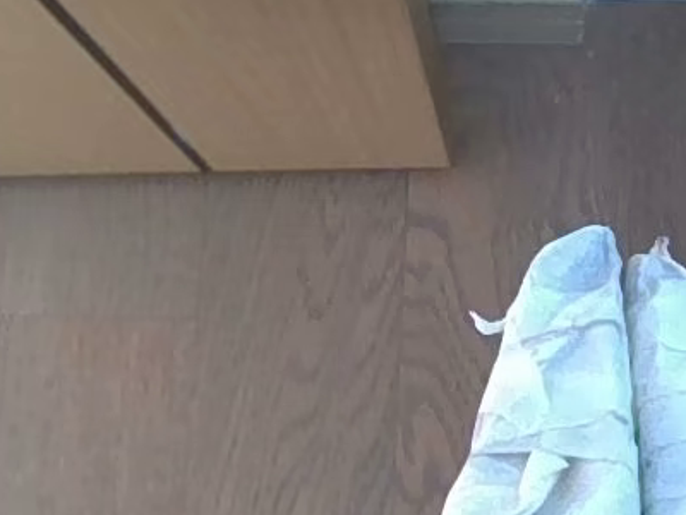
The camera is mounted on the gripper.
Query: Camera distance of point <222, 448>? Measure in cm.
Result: ~73.2 cm
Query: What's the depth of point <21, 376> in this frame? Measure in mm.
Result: ~760 mm
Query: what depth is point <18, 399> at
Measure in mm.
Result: ~757 mm
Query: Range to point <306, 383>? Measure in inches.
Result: ~29.0 in
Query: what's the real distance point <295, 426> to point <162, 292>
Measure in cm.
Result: ~12.7 cm
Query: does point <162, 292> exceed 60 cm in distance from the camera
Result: Yes
